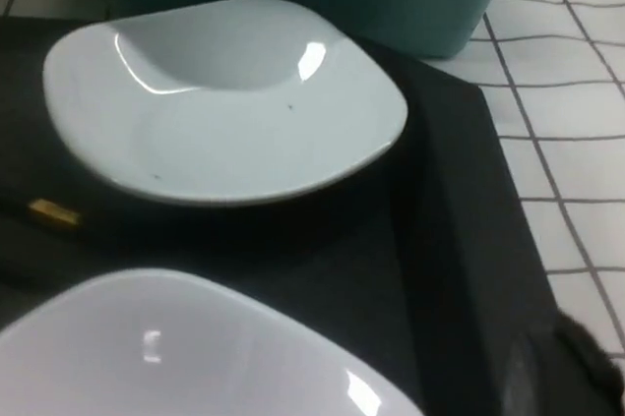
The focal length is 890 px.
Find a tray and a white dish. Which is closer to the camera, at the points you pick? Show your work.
Tray: pixel (396, 261), depth ≈ 31.8 cm
White dish: pixel (221, 103), depth ≈ 37.7 cm
Compare the depths: 31.8 < 37.7
Closer to the camera: tray
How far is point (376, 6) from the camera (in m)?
0.40
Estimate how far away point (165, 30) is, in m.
0.38
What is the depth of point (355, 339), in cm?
28.9
